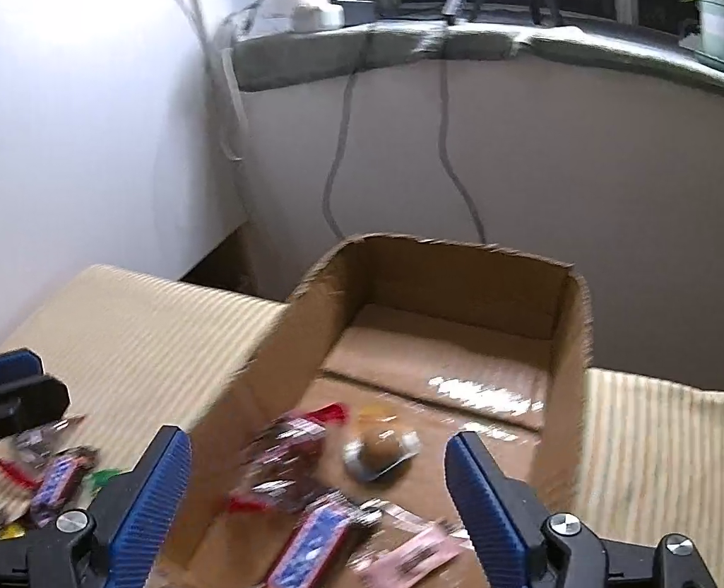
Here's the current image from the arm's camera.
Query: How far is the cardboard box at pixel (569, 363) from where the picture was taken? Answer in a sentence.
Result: The z-distance from the camera to the cardboard box at pixel (569, 363) is 228 mm.
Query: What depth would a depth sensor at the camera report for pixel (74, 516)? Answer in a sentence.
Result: The camera sees pixel (74, 516) at a depth of 64 mm.
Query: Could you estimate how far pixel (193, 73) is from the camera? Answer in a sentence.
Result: From the lens, pixel (193, 73) is about 576 mm away.
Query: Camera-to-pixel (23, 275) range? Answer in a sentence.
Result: The scene depth at pixel (23, 275) is 400 mm.
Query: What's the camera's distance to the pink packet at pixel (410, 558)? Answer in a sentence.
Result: The distance between the lens and the pink packet at pixel (410, 558) is 180 mm.
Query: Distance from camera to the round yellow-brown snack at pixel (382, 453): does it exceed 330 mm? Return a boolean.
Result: false
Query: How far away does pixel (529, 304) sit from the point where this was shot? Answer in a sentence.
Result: Relative to the camera, pixel (529, 304) sits at a depth of 287 mm.
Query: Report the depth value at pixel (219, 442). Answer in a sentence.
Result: Relative to the camera, pixel (219, 442) sits at a depth of 209 mm.
